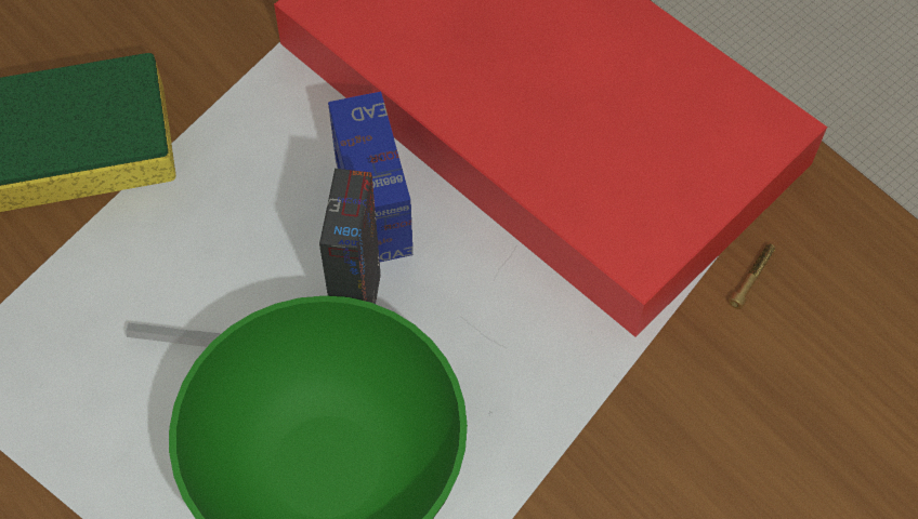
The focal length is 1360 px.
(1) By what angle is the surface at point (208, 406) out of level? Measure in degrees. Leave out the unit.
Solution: 65
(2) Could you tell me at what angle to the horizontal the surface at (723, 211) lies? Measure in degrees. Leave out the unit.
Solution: 0
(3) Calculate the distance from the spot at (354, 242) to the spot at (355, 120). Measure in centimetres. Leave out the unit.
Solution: 10.1
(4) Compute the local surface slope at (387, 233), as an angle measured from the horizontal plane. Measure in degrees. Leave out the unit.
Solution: 90
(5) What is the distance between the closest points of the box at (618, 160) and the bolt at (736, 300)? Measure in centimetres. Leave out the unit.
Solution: 1.4
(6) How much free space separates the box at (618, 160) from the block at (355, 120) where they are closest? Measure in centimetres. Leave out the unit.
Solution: 0.9
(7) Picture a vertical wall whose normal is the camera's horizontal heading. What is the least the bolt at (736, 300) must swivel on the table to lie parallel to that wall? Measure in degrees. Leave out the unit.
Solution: 57
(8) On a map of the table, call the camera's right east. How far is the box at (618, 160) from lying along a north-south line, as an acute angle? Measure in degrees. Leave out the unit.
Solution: 47
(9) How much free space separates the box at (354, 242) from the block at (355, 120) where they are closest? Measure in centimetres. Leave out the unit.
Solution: 0.4
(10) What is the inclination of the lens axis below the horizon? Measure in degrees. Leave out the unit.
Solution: 60
